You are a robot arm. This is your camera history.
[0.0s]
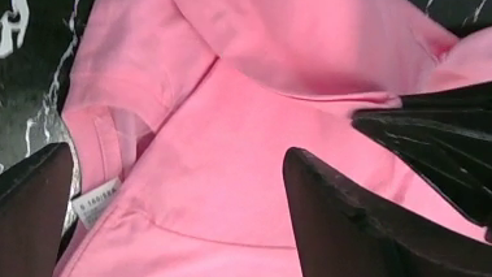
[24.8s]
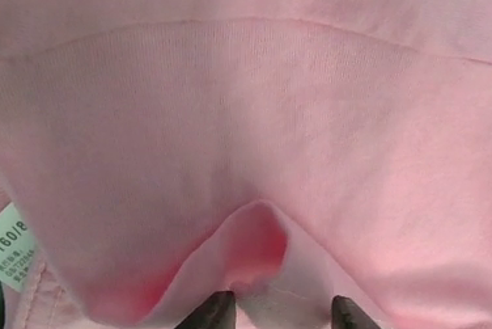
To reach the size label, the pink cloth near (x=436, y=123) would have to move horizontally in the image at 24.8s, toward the left.
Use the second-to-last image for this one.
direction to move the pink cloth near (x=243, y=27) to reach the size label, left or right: left
